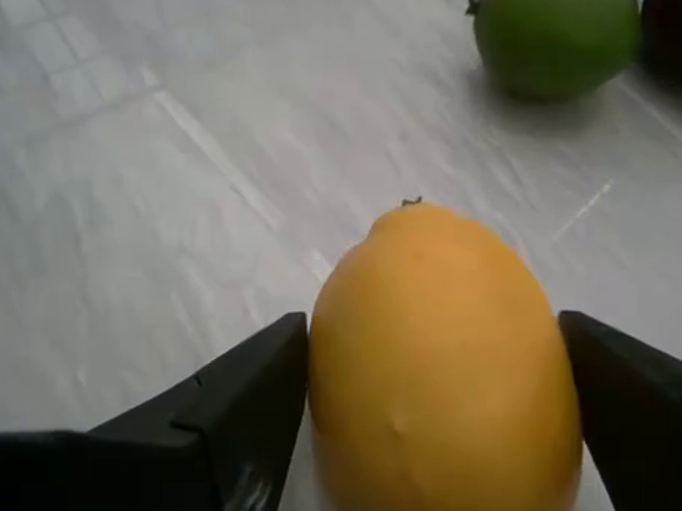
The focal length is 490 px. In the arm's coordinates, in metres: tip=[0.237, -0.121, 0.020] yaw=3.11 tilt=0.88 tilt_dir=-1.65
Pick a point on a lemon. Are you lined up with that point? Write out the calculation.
Lemon: pixel (444, 371)
Where the gripper would land if lowered vertically: (435, 337)
Gap right in the picture ≈ -0.003 m
Gap up in the picture ≈ -0.015 m
Picture right, in the arm's axes = (cos(yaw), sin(yaw)) = (cos(3.11), sin(3.11)) = (-1.000, 0.032)
Picture up, in the arm's axes = (-sin(yaw), cos(yaw)) = (-0.032, -1.000)
Move = gap right × picture right + gap up × picture up = -0.003 × (-1.000, 0.032) + (-0.015) × (-0.032, -1.000) = (0.003, 0.015) m
Target = tip + move = (0.237, -0.121) + (0.003, 0.015) = (0.240, -0.106) m
Distance to move = √(0.003² + 0.015²) = 0.015 m
Lined up (within 0.02 m)? 0.015 < 0.02, so yes
